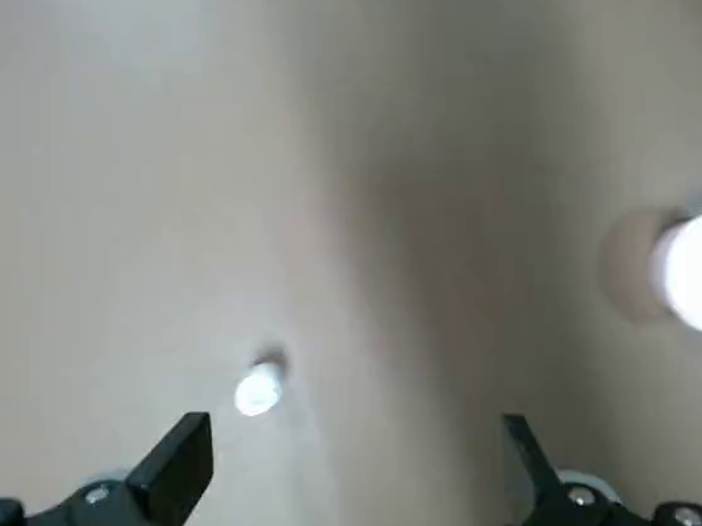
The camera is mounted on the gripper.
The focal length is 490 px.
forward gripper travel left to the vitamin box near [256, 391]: 261 millimetres
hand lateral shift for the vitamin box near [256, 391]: left 110 millimetres
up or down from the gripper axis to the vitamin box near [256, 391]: down
